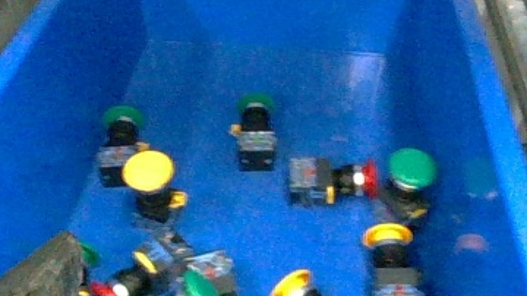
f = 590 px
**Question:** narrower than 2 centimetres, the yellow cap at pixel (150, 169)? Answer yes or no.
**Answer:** No

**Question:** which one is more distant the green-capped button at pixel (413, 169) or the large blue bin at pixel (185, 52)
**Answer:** The large blue bin

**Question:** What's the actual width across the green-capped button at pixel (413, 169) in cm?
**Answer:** Around 4 centimetres

